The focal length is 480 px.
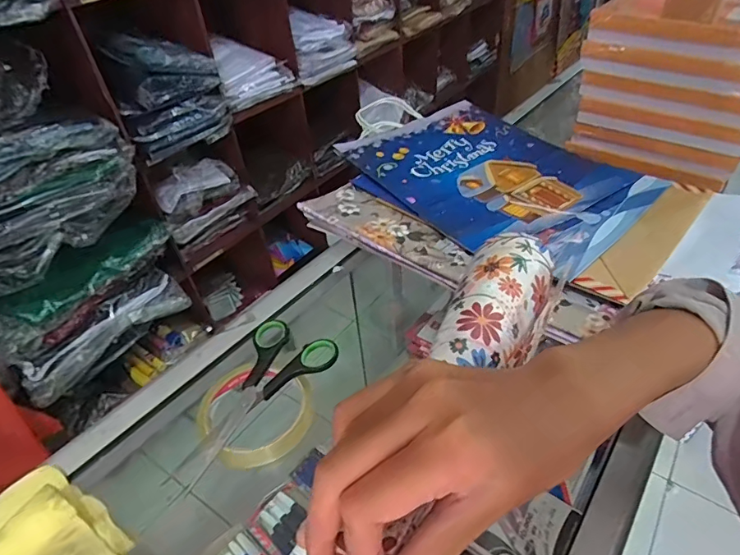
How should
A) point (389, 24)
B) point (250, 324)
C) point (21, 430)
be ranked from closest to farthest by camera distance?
point (250, 324) < point (21, 430) < point (389, 24)

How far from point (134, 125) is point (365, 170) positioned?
0.617 metres

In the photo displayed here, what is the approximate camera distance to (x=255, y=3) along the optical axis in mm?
1168

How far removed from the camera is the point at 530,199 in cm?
58.4

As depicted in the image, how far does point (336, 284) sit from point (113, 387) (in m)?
0.930

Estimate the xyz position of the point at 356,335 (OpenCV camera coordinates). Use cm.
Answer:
(-1.8, 8.3, 69.9)

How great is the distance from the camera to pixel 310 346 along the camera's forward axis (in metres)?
0.437

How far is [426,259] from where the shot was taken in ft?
1.706

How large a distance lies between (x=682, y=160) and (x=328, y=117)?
122.3cm

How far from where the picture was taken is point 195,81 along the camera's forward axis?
1.069 metres

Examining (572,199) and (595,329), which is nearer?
(595,329)

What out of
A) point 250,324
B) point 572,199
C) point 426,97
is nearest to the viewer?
point 250,324

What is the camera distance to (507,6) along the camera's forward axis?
188.6 centimetres

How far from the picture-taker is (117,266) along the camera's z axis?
1.084 metres

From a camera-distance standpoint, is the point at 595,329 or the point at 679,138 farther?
the point at 679,138

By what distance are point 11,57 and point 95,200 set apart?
0.286 meters

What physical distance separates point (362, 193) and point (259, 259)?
0.942m

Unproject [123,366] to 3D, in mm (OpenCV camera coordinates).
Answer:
(-645, 236, 1341)

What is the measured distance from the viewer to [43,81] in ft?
3.024

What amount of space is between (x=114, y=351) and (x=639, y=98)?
1.156 m

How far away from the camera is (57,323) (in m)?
1.032

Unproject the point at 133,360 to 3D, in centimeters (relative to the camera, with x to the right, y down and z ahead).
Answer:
(-62.5, 22.0, 135.1)

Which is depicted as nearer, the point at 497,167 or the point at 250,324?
the point at 250,324
